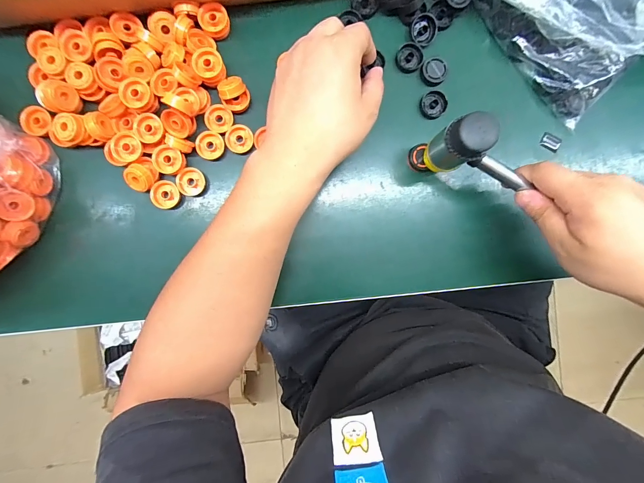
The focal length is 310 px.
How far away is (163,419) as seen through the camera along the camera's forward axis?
227mm

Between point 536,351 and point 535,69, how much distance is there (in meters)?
0.37

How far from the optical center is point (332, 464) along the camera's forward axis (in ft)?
0.76

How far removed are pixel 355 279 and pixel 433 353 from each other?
0.405 feet

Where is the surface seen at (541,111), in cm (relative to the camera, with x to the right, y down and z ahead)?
(22.4, -13.3, 31.8)

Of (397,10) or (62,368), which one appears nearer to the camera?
(397,10)

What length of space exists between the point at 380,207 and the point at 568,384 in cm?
120.8

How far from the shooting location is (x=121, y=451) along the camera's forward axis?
0.22 metres

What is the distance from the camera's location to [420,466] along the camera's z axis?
0.22 metres

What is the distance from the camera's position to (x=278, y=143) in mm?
228

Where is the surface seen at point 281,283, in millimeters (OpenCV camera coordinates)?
(-39, 40, 302)

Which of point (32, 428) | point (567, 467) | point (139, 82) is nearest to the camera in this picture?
point (567, 467)

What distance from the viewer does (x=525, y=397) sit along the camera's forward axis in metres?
0.27

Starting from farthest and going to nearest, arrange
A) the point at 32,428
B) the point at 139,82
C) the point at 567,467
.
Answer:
the point at 32,428 > the point at 139,82 > the point at 567,467

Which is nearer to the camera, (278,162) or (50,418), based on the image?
(278,162)

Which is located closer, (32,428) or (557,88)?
(557,88)

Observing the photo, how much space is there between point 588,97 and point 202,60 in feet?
1.19

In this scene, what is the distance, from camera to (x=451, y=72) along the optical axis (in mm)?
311

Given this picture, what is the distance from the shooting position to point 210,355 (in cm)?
24.0

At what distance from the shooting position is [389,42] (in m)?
0.30

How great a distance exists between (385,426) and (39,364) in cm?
129.8

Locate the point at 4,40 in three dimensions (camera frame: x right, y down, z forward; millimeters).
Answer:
(-298, -189, 294)

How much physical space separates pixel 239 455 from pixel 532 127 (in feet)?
1.35
